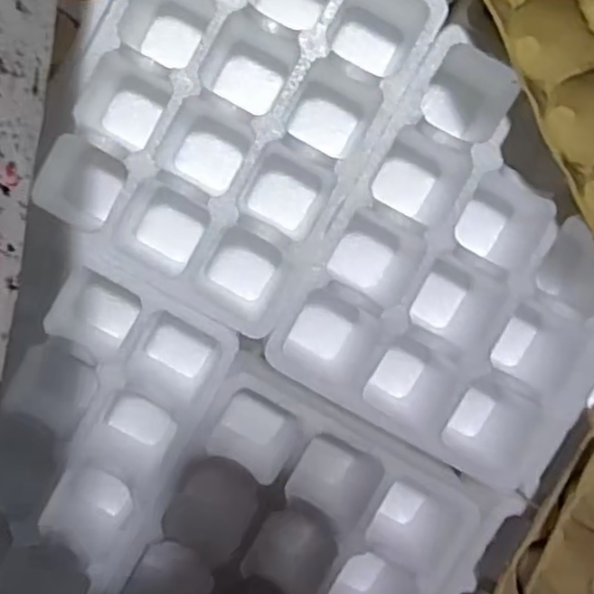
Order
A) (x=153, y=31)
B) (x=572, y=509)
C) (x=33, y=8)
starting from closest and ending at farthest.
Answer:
(x=33, y=8)
(x=572, y=509)
(x=153, y=31)

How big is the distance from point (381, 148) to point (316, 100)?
0.261 ft

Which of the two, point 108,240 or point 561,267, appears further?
point 561,267

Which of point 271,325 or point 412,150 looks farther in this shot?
point 412,150

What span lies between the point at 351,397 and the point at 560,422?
0.134 metres

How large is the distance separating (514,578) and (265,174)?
29.9 cm

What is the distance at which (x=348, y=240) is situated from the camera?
0.506 m

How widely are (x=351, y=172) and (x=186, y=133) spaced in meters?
0.129

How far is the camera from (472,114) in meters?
0.484

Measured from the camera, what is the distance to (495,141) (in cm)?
43.1

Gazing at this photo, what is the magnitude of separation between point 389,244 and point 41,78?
275mm

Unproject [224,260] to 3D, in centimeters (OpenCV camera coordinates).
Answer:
(-5.3, -2.8, 49.3)

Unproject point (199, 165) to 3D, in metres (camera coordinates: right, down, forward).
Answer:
(-0.071, -0.096, 0.485)

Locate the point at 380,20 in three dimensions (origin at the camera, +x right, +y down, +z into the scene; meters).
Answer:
(0.057, -0.193, 0.469)

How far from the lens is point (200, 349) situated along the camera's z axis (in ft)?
1.668

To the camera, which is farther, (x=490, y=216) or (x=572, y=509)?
(x=490, y=216)

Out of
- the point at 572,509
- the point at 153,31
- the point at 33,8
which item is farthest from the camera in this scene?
the point at 153,31

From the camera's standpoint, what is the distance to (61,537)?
18.11 inches

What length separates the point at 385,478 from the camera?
459mm

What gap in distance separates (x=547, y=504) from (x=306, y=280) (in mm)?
195

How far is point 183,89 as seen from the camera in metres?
0.414

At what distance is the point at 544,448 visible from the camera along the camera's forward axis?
0.468m

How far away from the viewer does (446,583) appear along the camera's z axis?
472mm
